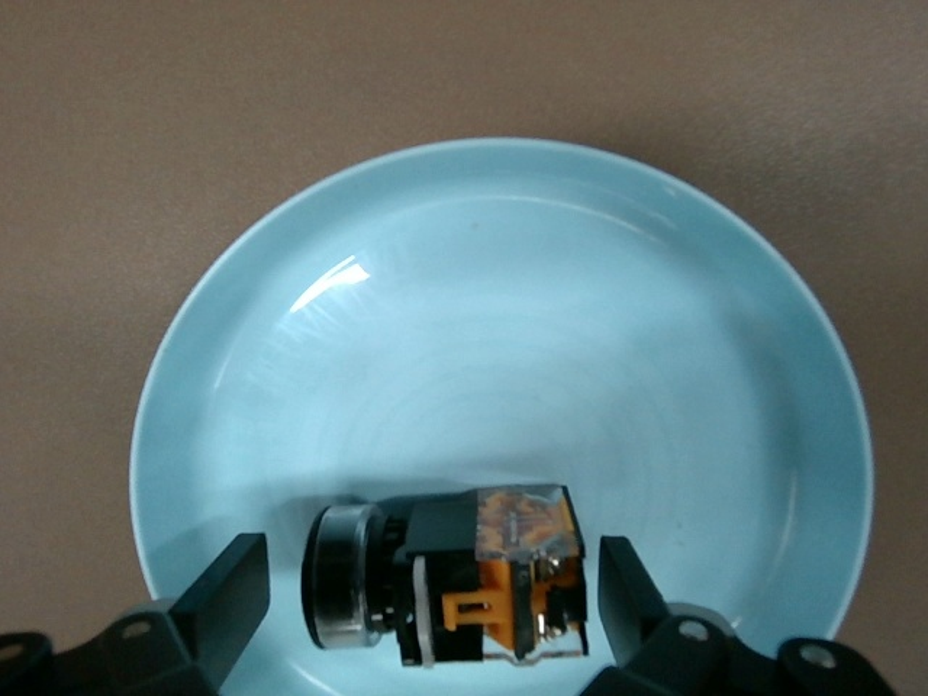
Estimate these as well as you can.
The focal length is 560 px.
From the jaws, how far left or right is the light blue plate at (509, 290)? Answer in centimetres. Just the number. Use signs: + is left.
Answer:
-2.1
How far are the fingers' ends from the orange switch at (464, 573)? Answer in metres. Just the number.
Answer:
0.040
